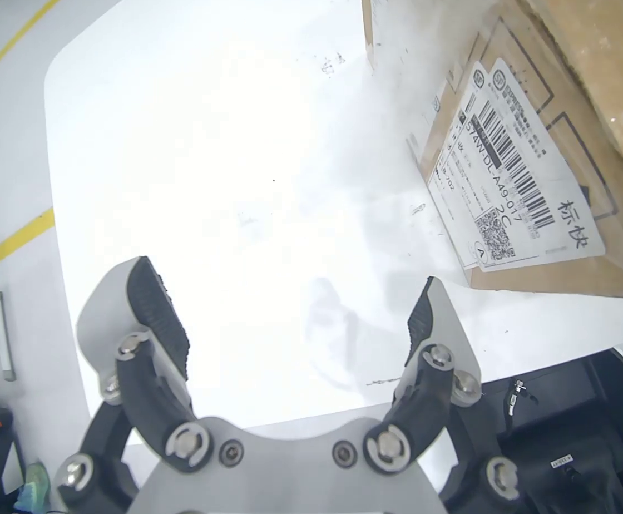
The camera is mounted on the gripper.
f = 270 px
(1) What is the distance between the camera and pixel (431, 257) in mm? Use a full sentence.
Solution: Relative to the camera, pixel (431, 257) sits at a depth of 227 mm.
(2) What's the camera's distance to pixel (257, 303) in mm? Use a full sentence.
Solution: The camera is separated from pixel (257, 303) by 255 mm.
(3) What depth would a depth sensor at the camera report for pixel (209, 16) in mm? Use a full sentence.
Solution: Pixel (209, 16) is at a depth of 300 mm.
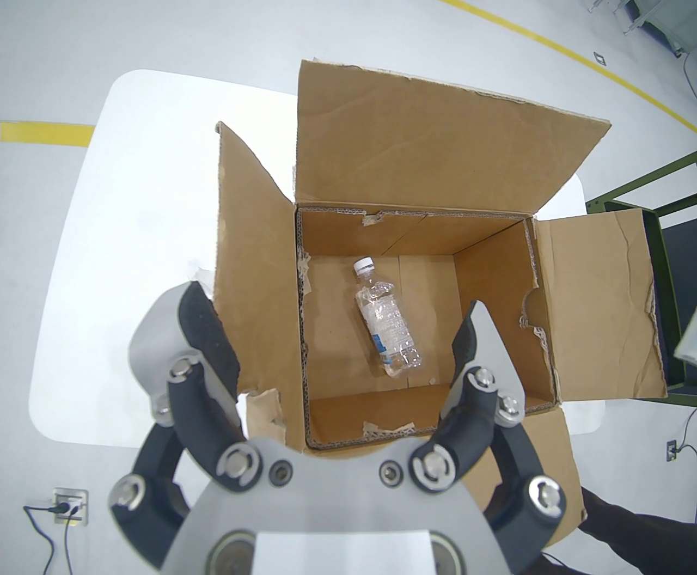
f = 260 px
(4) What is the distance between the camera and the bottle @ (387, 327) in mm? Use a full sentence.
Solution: Relative to the camera, the bottle @ (387, 327) sits at a depth of 382 mm.
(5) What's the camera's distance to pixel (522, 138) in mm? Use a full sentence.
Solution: The camera is separated from pixel (522, 138) by 240 mm.
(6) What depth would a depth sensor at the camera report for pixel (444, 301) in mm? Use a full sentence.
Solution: Pixel (444, 301) is at a depth of 454 mm.
